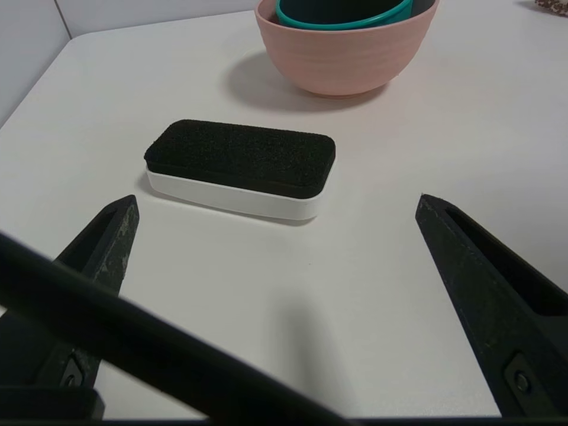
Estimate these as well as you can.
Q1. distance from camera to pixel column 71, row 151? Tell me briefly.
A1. The depth at pixel column 71, row 151 is 12.5 inches.

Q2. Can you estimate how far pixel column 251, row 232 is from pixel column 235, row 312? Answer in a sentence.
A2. Measured point to point, pixel column 235, row 312 and pixel column 251, row 232 are 2.2 inches apart.

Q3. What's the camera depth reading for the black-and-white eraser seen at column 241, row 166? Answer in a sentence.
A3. The photo places the black-and-white eraser seen at column 241, row 166 at a depth of 9.4 inches.

